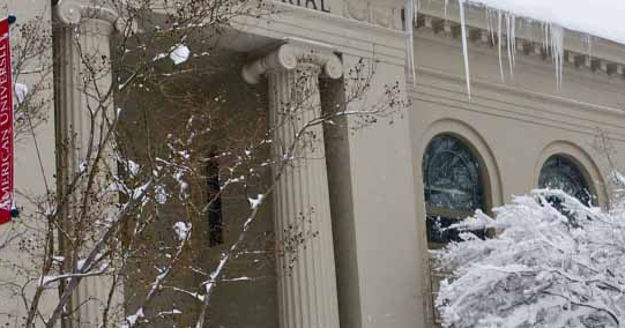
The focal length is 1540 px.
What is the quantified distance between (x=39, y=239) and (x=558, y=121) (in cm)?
1569

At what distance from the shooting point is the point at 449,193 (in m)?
29.2

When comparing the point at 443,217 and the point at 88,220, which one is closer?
the point at 88,220

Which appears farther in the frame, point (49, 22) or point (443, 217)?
point (443, 217)

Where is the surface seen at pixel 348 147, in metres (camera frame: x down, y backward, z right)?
(-0.28, -25.30, 0.59)

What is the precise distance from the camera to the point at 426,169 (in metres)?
28.9

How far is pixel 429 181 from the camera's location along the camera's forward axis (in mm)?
28822

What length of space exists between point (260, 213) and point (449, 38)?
232 inches

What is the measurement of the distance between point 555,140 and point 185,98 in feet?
54.7

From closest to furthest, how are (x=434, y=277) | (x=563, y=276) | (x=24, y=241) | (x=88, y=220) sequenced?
(x=88, y=220) < (x=24, y=241) < (x=563, y=276) < (x=434, y=277)

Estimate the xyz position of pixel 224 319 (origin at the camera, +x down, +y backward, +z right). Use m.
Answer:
(2.68, -26.79, -1.51)

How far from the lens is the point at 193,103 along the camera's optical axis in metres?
16.1

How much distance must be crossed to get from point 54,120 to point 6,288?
117 inches

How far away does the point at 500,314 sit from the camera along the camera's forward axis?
24.0 meters

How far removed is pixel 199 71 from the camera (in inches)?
956

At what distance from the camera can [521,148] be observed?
30.4 metres

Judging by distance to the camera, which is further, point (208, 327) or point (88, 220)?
point (208, 327)

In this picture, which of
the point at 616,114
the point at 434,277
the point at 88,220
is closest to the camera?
the point at 88,220

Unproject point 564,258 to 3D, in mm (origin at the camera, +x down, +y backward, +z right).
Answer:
(1432, -23265, 3824)

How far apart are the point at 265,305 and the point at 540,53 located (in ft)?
27.7

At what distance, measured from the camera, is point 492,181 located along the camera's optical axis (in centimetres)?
2984

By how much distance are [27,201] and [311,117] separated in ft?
17.1

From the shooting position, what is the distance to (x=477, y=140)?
97.9 feet
